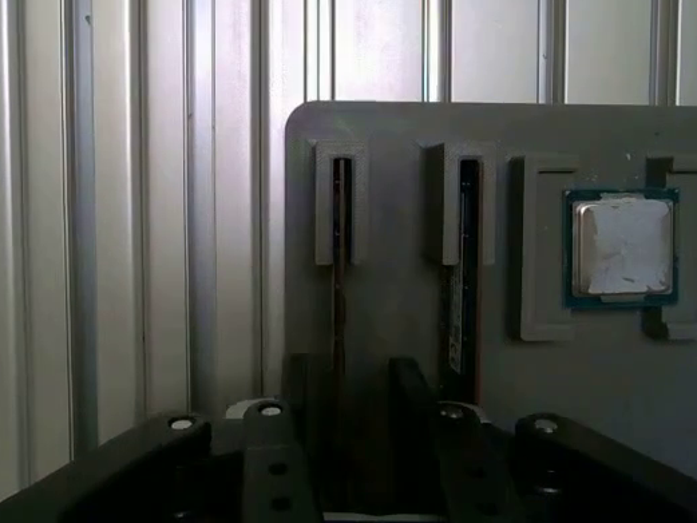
Question: Am I right that the square silver processor chip is wider than 2.1 in? (Y/N)
Answer: N

Question: Distance of the square silver processor chip from the lens, in inches? Roughly is fine. Leave out the unit.
Answer: 6

